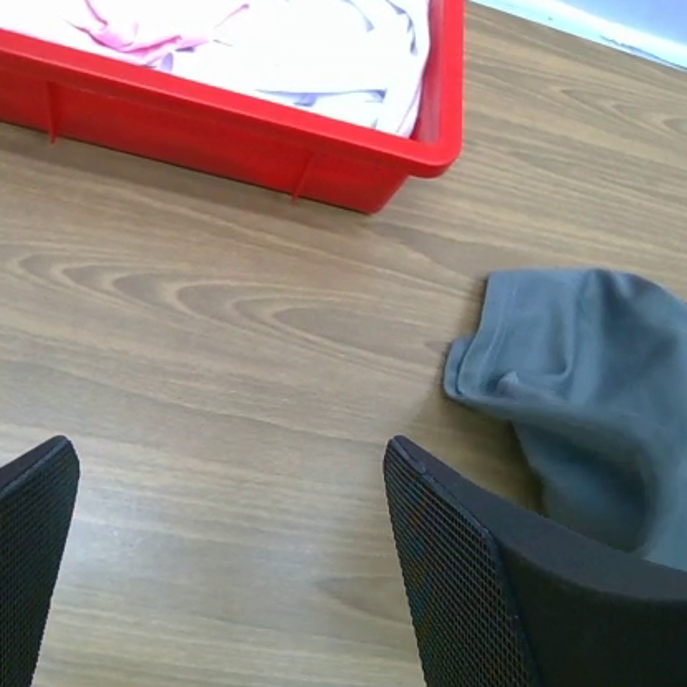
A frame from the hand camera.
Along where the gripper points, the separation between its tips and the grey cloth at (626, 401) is 15.5 cm.
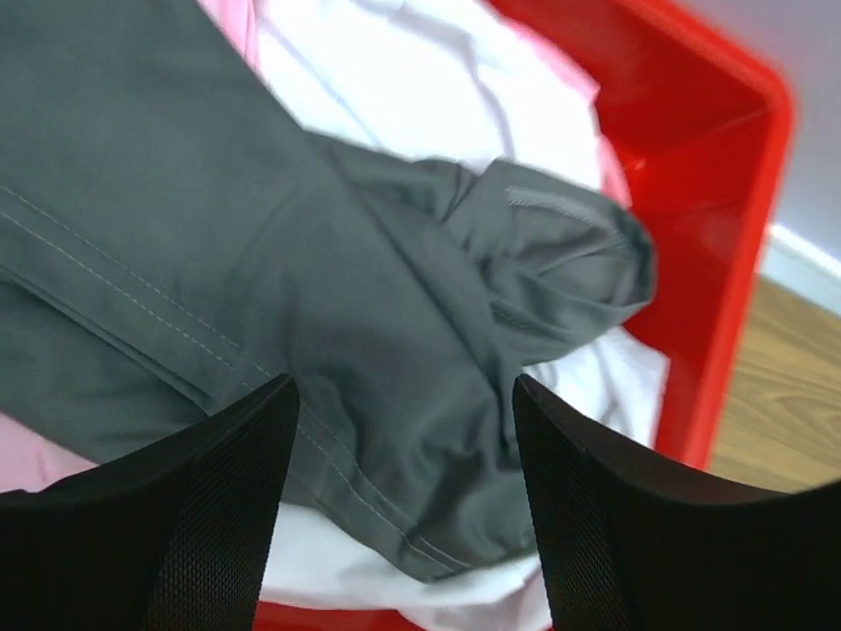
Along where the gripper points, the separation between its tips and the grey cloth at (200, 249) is 4.5 cm.
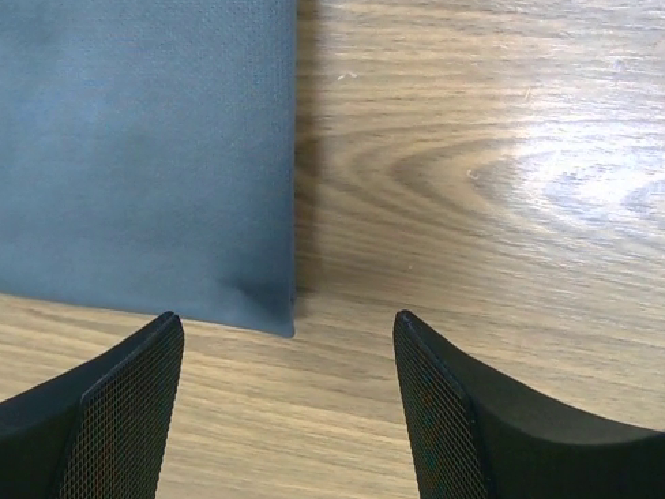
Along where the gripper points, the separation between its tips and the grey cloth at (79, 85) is 5.4 cm.
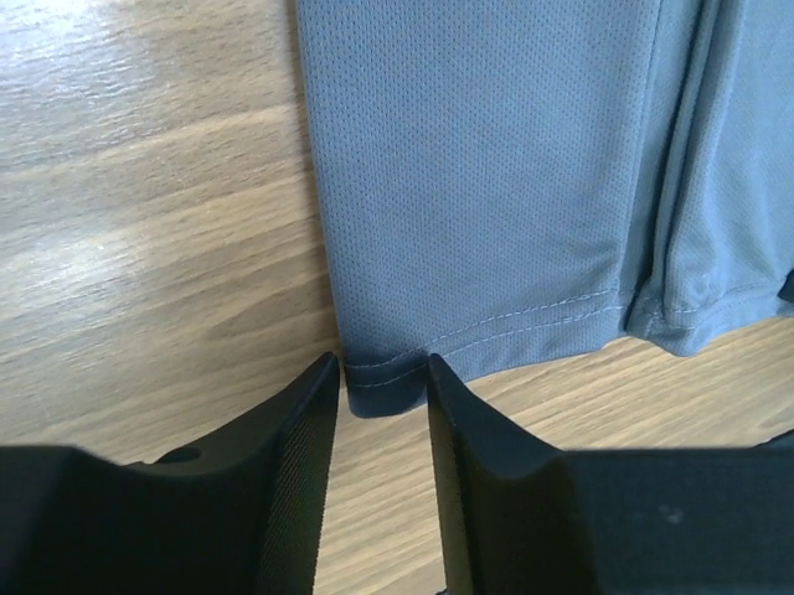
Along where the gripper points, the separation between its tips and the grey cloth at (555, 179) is 4.0 cm.
